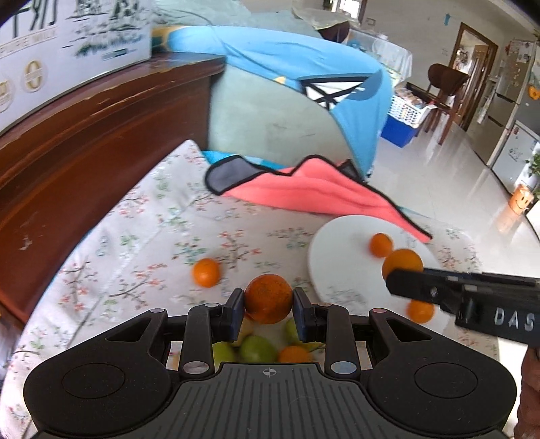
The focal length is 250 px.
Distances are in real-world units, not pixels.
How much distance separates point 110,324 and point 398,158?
164.1 cm

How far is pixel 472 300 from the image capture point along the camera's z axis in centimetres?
8.0

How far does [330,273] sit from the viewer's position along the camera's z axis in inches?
10.86

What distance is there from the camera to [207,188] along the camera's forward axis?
36.6 cm

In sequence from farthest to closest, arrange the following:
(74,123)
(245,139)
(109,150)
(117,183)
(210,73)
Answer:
1. (245,139)
2. (210,73)
3. (117,183)
4. (109,150)
5. (74,123)

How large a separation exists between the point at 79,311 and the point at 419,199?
52.16 inches

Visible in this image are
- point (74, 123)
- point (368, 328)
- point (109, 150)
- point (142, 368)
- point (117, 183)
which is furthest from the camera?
point (117, 183)

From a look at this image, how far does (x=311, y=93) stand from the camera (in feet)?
1.162

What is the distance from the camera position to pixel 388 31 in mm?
2839

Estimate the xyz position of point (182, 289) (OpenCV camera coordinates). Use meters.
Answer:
(-0.089, 0.057, 0.240)

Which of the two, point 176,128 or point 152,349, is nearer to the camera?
point 152,349

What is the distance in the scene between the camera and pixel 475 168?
72.60 inches

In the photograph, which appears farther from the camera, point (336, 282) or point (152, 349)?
point (336, 282)

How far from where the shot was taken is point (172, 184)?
325 millimetres

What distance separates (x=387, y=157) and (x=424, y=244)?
3.987 ft

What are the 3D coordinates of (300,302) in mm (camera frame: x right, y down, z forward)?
(15, 33, 119)

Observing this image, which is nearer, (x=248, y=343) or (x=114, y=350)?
(x=114, y=350)

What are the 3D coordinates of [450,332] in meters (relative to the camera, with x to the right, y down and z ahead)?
(0.232, 0.127, 0.245)

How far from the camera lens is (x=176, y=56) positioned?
1.050 feet

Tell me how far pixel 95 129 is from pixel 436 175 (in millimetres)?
1778

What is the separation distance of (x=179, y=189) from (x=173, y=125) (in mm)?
101

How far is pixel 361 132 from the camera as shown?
0.372m

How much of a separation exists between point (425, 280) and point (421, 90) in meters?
2.495
